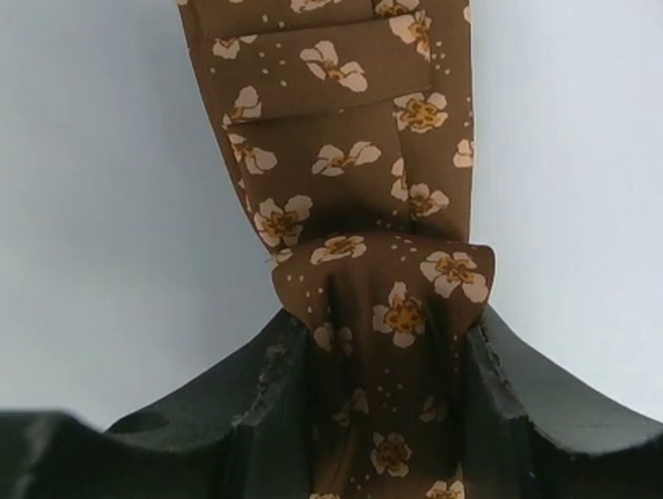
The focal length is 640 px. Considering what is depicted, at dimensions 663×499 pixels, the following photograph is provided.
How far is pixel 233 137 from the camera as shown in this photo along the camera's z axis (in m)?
0.131

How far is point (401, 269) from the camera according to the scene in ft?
0.379

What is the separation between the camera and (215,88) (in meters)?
0.128

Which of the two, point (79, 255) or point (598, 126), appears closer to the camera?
point (598, 126)

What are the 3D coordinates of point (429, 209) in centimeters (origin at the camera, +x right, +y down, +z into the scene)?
(2.1, -0.9, 13.5)

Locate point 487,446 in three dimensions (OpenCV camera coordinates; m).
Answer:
(0.020, 0.025, 0.079)

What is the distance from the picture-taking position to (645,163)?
0.132m

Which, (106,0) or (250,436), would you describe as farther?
(106,0)

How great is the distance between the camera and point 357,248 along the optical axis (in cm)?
11.8

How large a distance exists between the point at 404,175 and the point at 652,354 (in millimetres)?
77

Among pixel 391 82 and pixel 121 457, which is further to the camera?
pixel 391 82

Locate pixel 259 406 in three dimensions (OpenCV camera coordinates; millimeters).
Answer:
(-9, 20, 84)

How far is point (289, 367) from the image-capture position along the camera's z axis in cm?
9.8

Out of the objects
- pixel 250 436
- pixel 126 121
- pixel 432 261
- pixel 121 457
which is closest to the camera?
pixel 121 457

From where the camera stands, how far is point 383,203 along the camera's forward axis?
133 millimetres

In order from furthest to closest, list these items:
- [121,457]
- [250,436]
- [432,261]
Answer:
[432,261]
[250,436]
[121,457]

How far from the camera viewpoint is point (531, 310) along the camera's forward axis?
149mm

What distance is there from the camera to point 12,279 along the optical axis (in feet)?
0.532

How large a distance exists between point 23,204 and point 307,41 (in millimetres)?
80

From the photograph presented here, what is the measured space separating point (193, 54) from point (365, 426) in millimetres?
82

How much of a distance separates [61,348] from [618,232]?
0.139 metres

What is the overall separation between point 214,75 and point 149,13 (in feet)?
0.073

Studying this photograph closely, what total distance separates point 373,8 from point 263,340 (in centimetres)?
6.8
